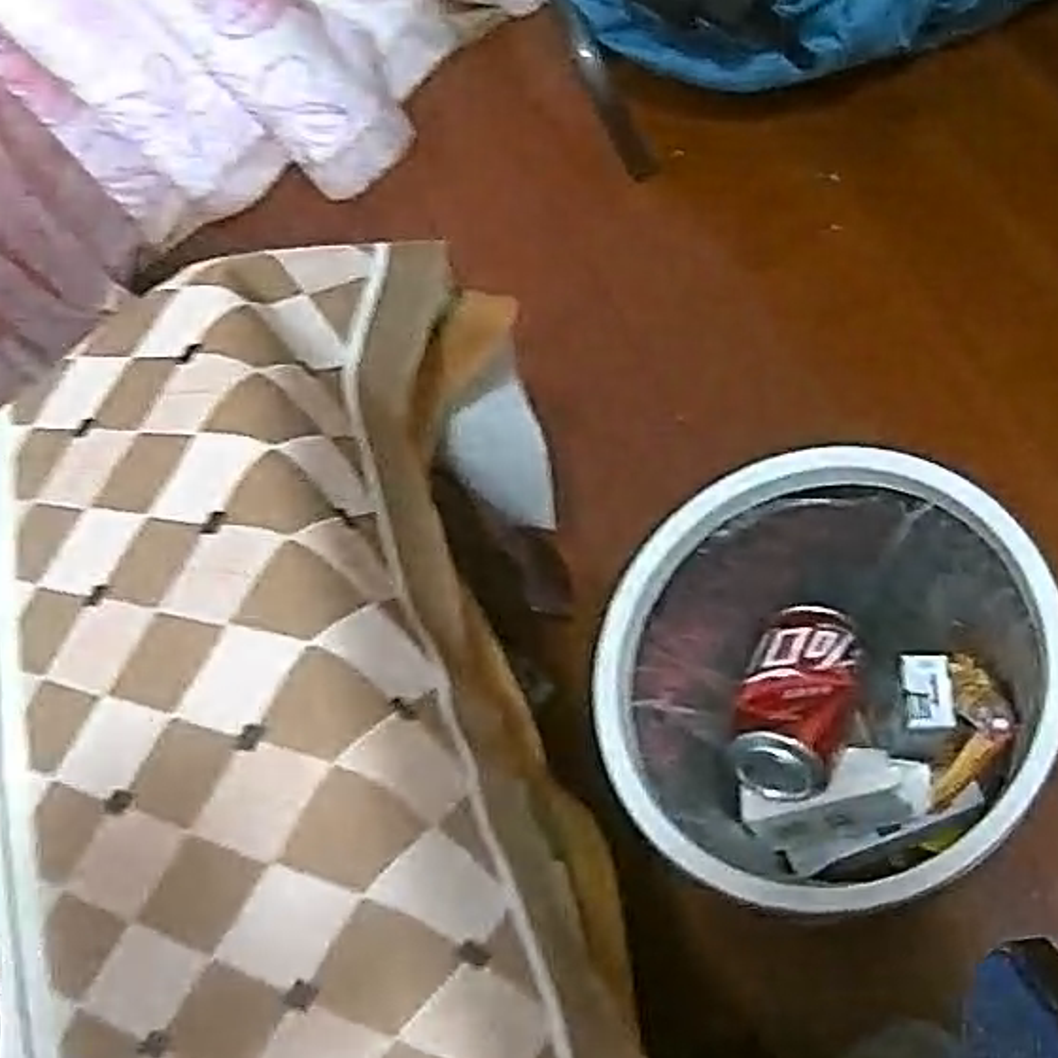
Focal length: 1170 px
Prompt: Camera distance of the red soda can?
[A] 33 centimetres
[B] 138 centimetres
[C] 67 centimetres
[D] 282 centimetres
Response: [C]

